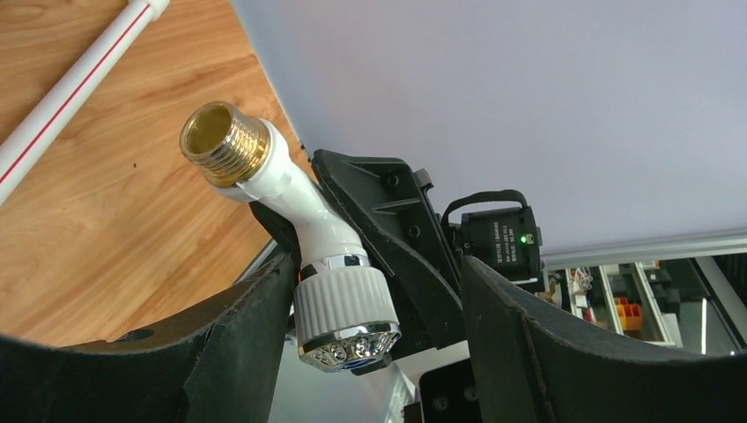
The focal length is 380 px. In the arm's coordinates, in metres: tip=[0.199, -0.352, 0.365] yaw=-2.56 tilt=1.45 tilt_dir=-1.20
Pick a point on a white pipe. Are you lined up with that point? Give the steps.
White pipe: pixel (37, 131)
Spot straight below the gripper: (368, 261)
Gap right in the image ≈ -0.031 m
Gap up in the image ≈ 0.159 m
Image right, in the arm's axes = (cos(yaw), sin(yaw)) = (cos(-2.56), sin(-2.56)) = (-0.836, -0.549)
Image up, in the arm's axes = (-sin(yaw), cos(yaw)) = (0.549, -0.836)
Move = gap right × image right + gap up × image up = -0.031 × (-0.836, -0.549) + 0.159 × (0.549, -0.836) = (0.113, -0.116) m
Goal = tip + move = (0.199, -0.352) + (0.113, -0.116) = (0.312, -0.468) m
Distance to move = √(0.113² + (-0.116)²) = 0.162 m
Lined up (within 0.02 m)? 0.162 ≥ 0.02, so no
